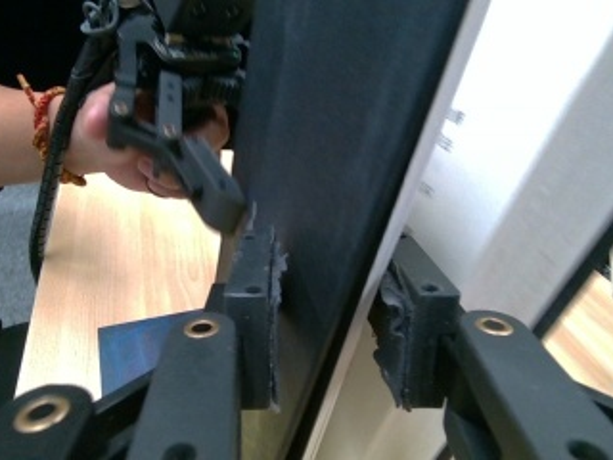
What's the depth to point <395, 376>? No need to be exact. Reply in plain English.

In camera coordinates, point <395, 376> has a depth of 3 in.

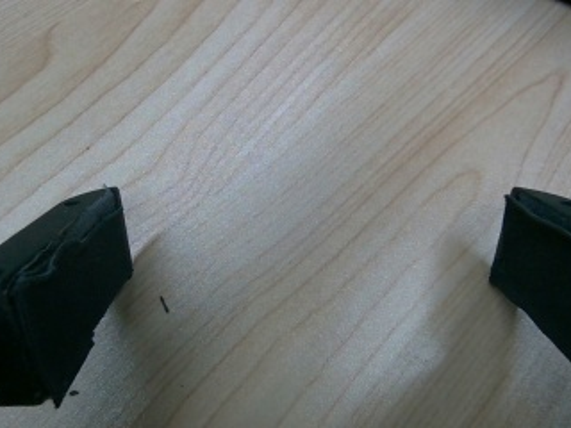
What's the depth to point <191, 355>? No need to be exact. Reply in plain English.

In camera coordinates, point <191, 355> has a depth of 3 in.

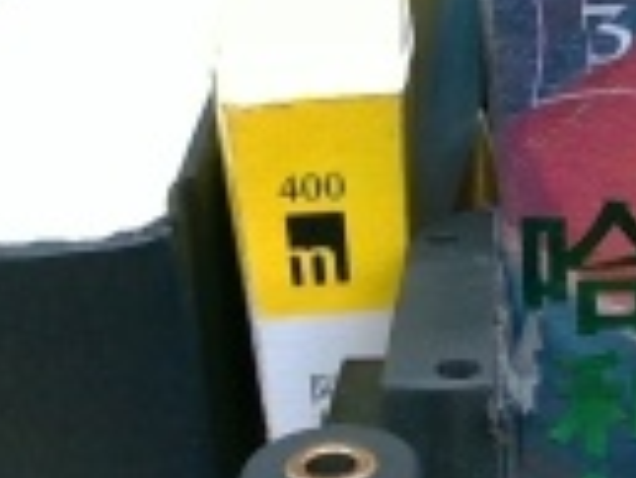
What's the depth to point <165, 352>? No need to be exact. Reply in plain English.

In camera coordinates, point <165, 352> has a depth of 4 in.

